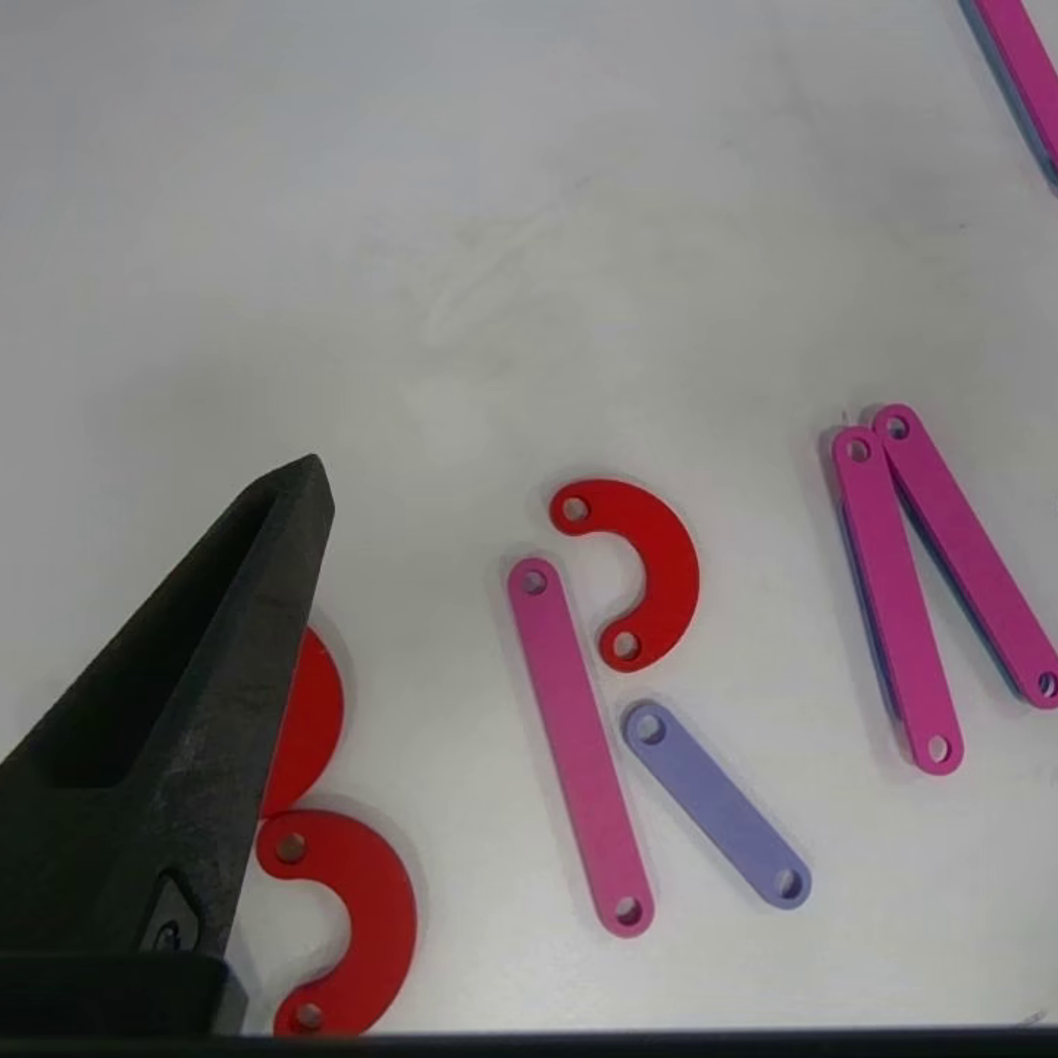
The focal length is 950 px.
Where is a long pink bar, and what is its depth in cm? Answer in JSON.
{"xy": [951, 523], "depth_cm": 35.7}
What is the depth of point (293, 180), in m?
0.338
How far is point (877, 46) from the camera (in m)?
0.408
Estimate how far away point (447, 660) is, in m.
0.317
